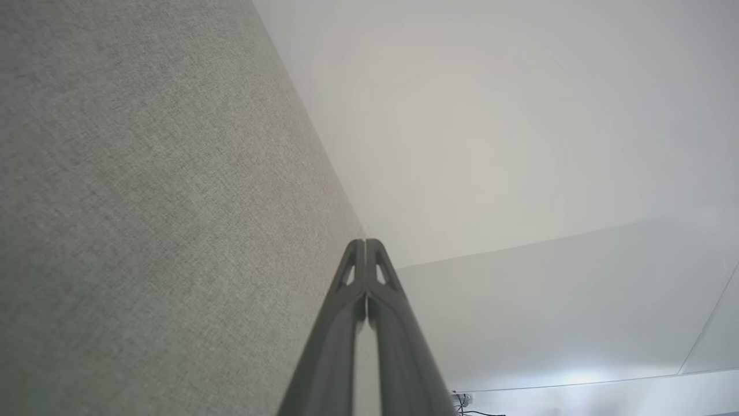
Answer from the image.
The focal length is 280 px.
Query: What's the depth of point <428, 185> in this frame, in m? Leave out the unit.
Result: 0.666
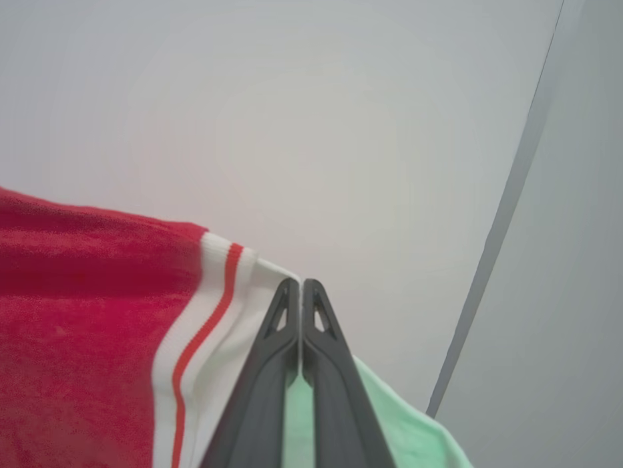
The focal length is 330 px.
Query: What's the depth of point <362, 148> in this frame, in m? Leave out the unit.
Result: 0.352
